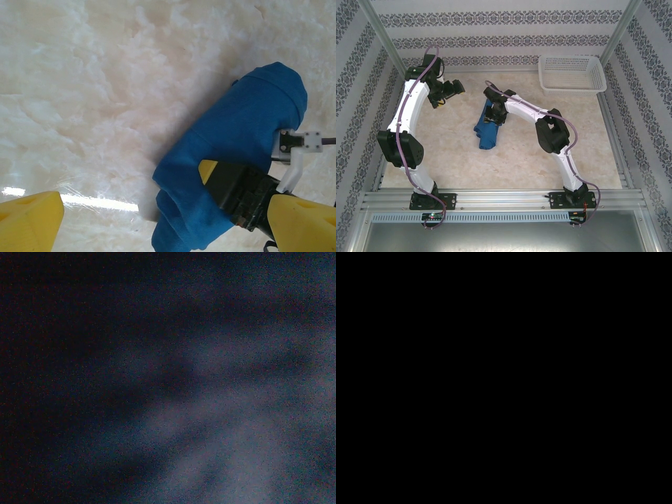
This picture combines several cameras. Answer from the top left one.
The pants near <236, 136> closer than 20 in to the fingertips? Yes.
